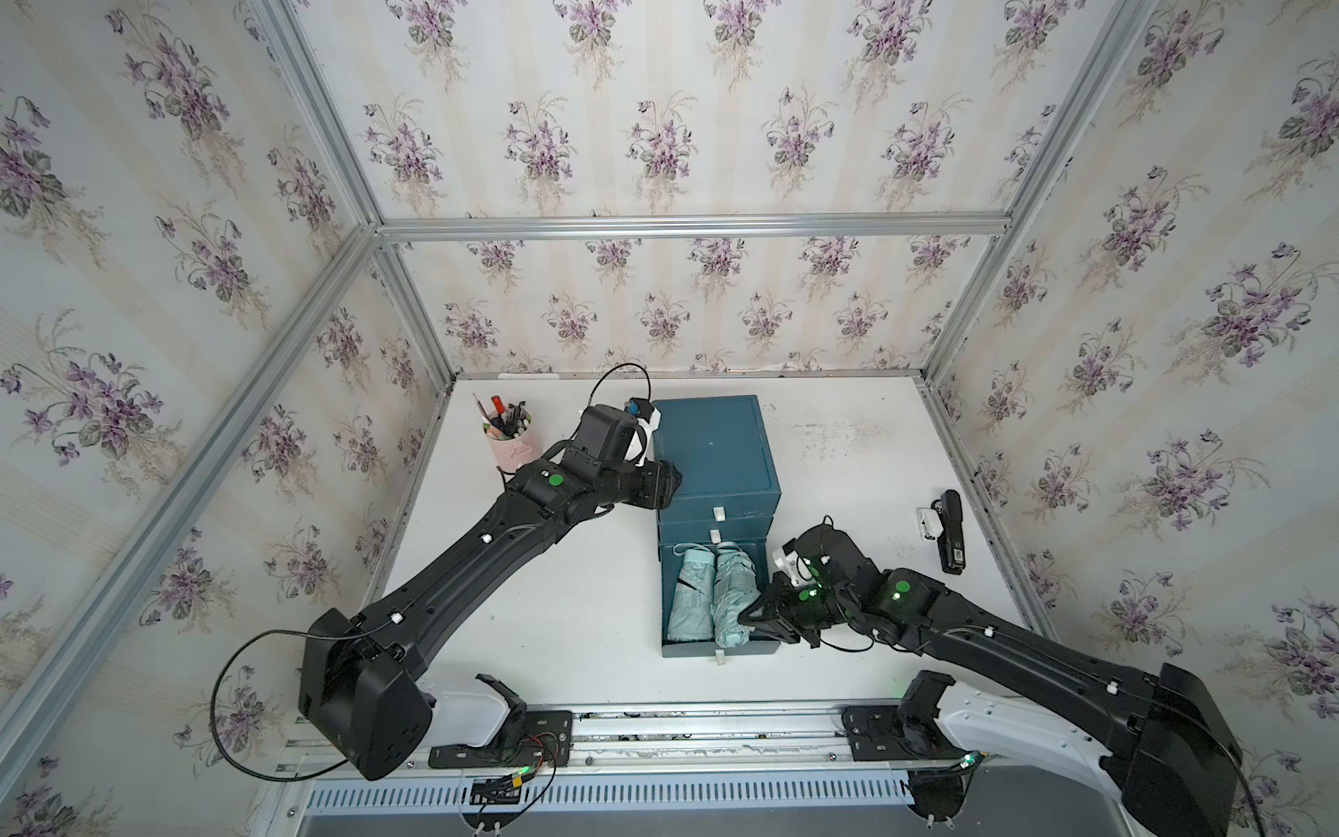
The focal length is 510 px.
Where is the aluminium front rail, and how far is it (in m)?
(782, 739), 0.763 m
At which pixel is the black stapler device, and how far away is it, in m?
(952, 545), 0.914 m
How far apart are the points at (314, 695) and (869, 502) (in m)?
0.905
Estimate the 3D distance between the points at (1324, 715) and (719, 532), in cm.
70.8
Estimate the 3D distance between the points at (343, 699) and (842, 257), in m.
1.061
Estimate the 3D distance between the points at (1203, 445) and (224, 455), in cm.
124.6
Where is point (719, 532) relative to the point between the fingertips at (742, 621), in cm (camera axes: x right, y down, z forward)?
-2.8, -11.6, 7.5
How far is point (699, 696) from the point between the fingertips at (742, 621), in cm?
14.3
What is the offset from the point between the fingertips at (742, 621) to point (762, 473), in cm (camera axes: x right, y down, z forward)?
3.4, -21.9, 2.4
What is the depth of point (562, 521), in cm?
54.6
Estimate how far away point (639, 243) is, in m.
1.028
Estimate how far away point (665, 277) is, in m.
1.085
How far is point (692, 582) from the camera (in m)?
0.866
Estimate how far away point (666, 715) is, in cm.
77.7
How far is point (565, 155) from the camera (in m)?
0.892
